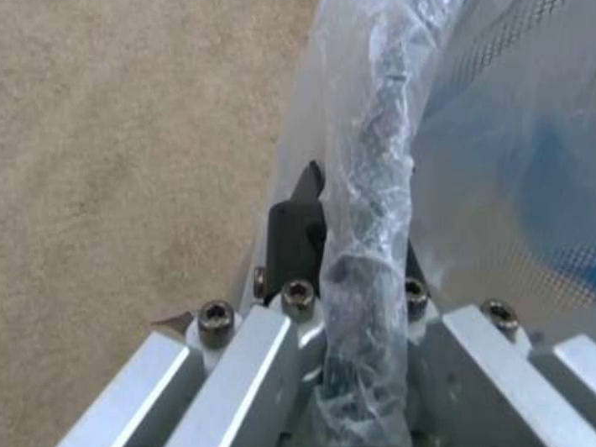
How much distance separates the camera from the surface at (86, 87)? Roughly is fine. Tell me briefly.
47 centimetres or so.
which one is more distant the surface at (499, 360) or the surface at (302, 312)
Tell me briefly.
Probably the surface at (302, 312).
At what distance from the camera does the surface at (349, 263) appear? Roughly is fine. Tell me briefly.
10 centimetres or so.
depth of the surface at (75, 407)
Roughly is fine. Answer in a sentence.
It's 36 centimetres away.
